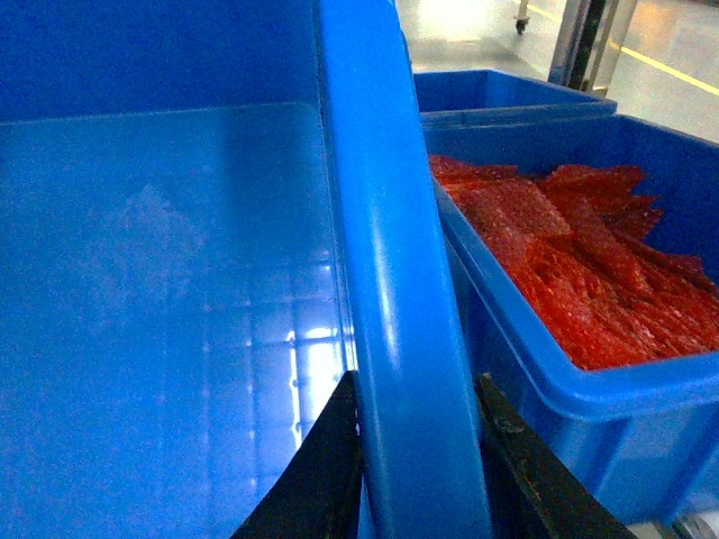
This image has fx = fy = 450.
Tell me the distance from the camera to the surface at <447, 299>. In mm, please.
~75 mm

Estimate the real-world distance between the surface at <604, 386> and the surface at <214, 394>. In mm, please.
~186 mm

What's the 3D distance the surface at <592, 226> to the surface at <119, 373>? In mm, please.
~490 mm

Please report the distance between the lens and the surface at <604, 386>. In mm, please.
~209 mm

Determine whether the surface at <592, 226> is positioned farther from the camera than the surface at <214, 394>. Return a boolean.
true

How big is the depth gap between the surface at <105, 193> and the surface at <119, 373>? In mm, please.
~38 mm

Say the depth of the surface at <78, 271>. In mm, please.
~242 mm

